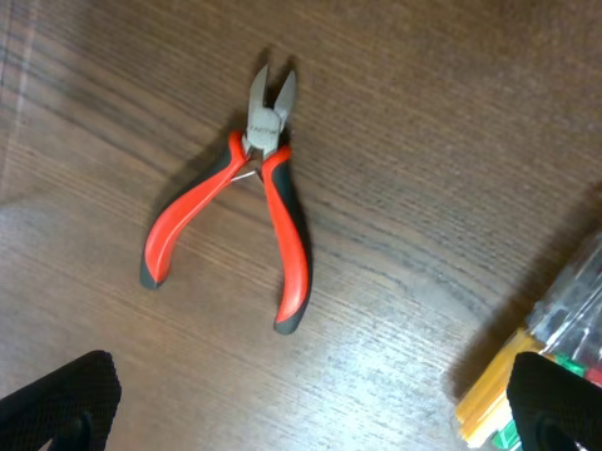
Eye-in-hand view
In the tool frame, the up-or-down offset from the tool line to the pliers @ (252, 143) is 4 centimetres up.
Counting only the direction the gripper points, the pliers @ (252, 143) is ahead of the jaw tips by 8 centimetres.
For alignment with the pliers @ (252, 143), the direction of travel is left.
